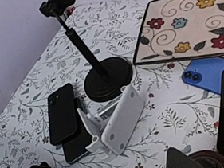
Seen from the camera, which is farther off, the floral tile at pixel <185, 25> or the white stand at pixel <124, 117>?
the floral tile
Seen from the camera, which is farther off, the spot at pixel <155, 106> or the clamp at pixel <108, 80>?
the clamp at pixel <108, 80>
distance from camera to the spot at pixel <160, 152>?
approx. 42.4 centimeters
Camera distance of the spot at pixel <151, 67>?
approx. 55.1 centimeters
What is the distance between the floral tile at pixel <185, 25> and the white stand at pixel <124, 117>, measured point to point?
approx. 25.2 centimeters
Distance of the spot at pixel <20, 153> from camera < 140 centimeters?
yep
